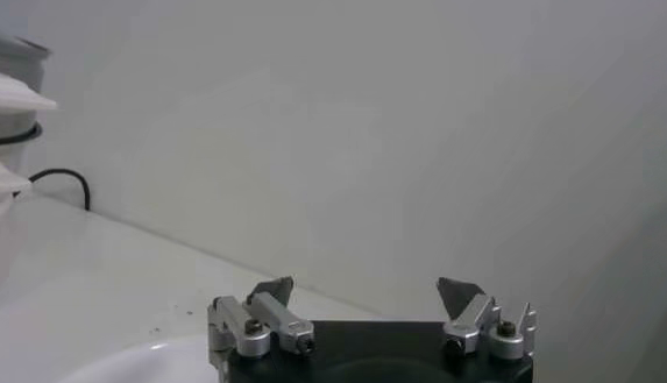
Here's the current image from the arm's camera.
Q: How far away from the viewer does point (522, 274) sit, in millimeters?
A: about 549mm
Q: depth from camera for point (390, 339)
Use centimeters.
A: about 15.0cm
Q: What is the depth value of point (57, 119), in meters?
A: about 0.612m
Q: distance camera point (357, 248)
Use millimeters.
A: about 576mm
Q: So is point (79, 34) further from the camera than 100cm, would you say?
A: no
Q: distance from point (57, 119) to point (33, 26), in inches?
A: about 5.3in
